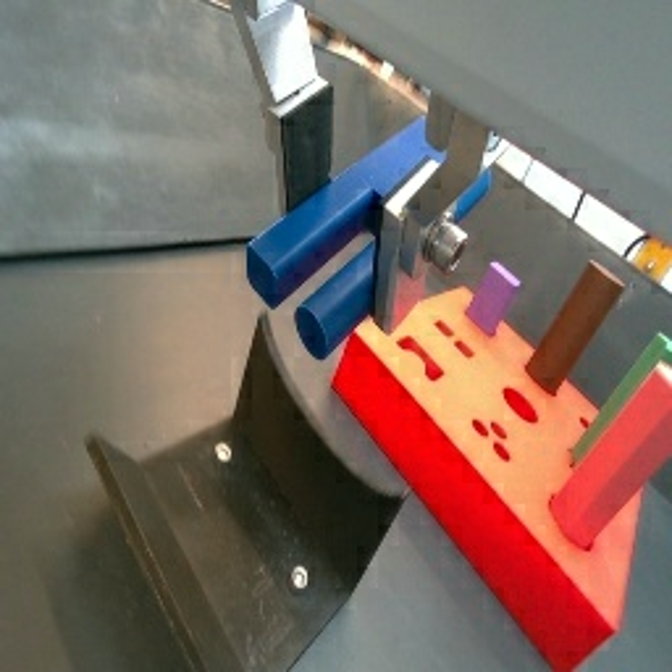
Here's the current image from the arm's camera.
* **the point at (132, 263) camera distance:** 363 millimeters
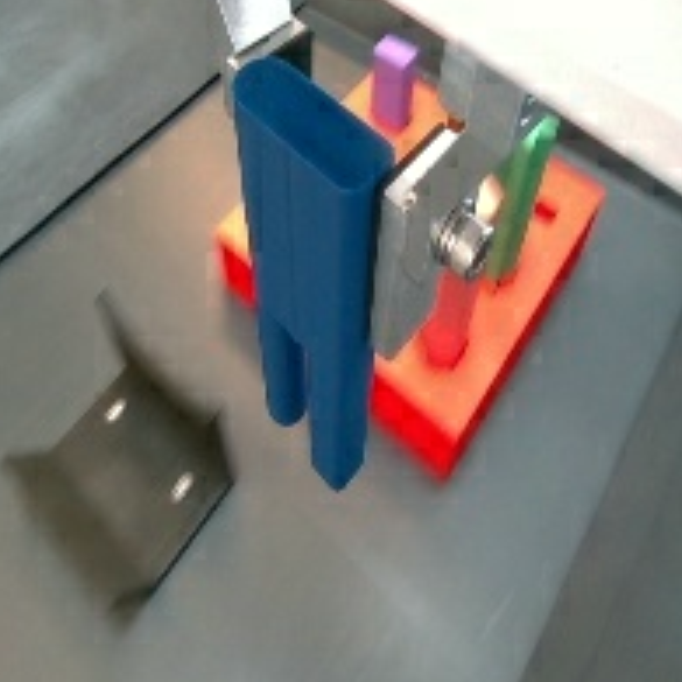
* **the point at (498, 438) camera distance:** 415 millimeters
